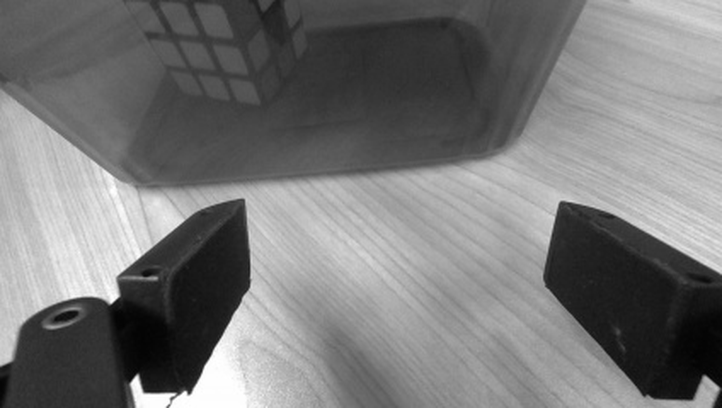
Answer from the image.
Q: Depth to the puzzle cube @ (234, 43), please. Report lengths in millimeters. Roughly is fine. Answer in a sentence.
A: In this image, the depth of the puzzle cube @ (234, 43) is roughly 106 mm.
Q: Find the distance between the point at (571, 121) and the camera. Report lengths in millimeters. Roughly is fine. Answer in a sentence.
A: The camera sees the point at (571, 121) at a depth of 172 mm.
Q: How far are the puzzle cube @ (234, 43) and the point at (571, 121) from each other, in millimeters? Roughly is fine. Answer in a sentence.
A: Taking depth into account, the puzzle cube @ (234, 43) and the point at (571, 121) are 150 mm apart.
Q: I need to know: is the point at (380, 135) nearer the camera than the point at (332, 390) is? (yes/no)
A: No.
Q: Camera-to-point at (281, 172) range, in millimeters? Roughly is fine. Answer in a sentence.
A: The estimated depth of the point at (281, 172) from the camera is 163 mm.
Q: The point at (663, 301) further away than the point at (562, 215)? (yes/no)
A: No.
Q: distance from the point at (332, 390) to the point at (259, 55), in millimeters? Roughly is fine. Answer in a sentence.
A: A straight line from the point at (332, 390) to the point at (259, 55) would be 106 mm long.
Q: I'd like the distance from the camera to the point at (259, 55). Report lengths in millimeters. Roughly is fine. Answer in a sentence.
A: The distance from the camera to the point at (259, 55) is 110 mm.
